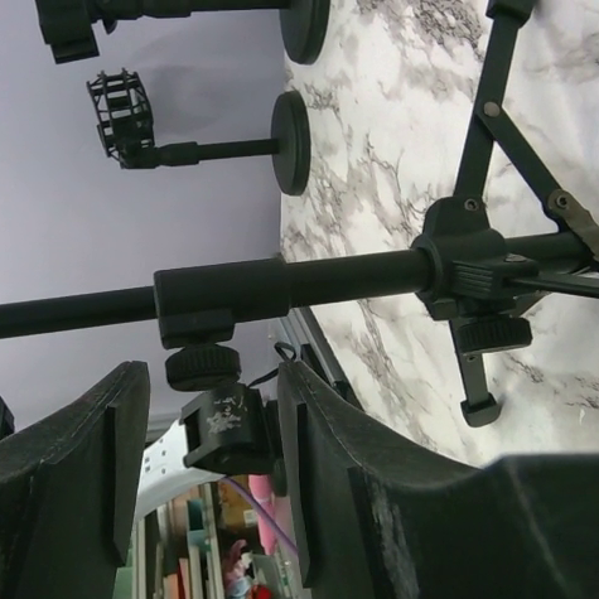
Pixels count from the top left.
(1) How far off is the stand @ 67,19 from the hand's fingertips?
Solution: 378mm.
